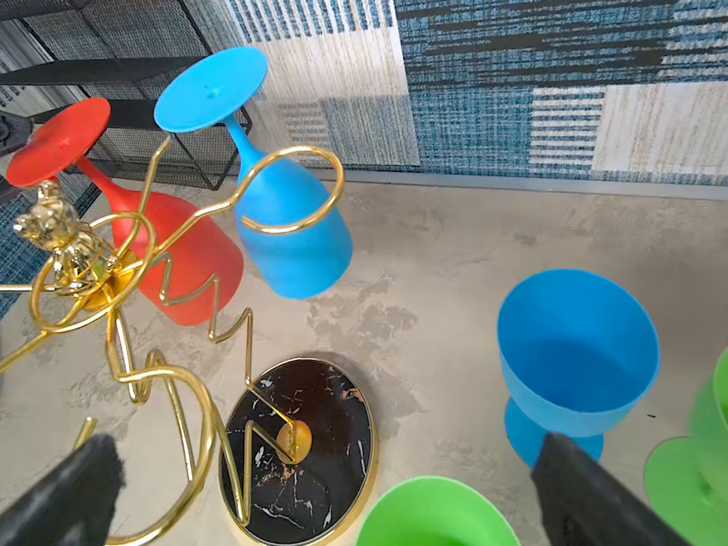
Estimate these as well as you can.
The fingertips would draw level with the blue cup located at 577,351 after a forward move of 16.7 centimeters.
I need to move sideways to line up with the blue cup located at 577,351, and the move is 17.7 centimeters to the right.
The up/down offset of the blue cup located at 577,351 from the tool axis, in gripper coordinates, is 12.5 centimeters down.
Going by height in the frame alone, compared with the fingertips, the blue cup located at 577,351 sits higher.
